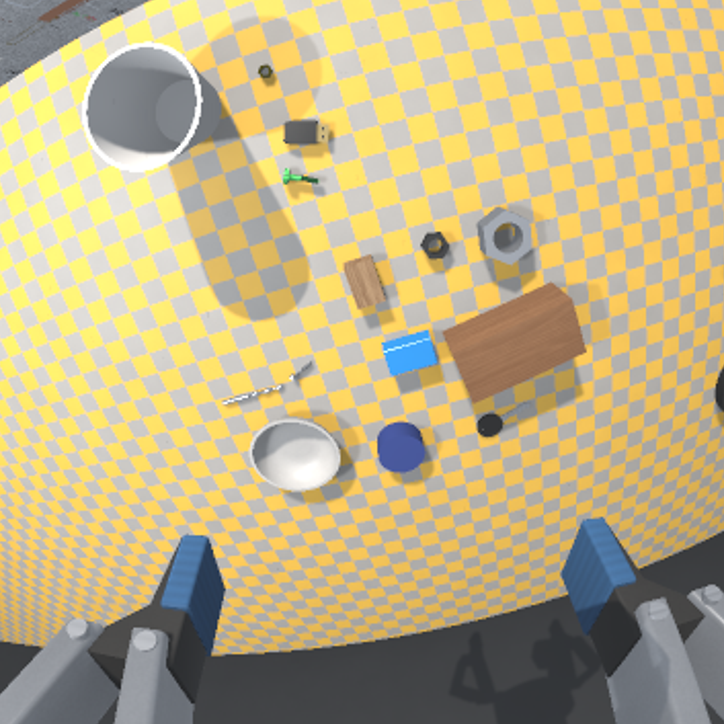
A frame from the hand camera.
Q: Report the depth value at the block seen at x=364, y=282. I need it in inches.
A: ~14.5 inches
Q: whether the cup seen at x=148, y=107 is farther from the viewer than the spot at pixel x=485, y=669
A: no
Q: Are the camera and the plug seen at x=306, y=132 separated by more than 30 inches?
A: no
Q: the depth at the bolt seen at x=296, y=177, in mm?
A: ~337 millimeters
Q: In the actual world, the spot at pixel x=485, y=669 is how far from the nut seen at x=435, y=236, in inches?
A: ~21.4 inches
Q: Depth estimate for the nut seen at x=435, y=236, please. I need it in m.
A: ~0.358 meters
